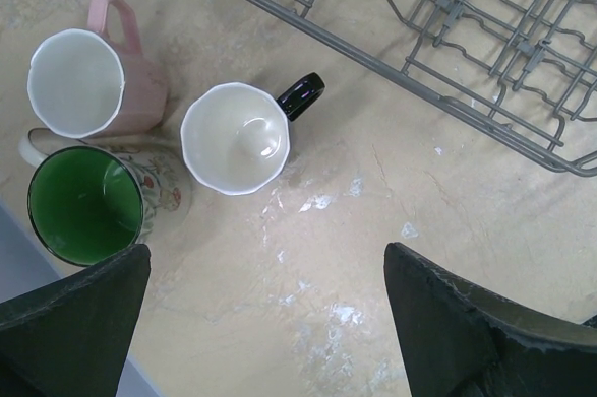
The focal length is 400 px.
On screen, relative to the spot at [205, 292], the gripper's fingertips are higher.
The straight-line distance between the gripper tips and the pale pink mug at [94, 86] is 27.4 centimetres.
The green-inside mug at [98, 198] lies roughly 32.7 centimetres from the fingertips.
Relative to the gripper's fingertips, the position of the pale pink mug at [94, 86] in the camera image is higher.
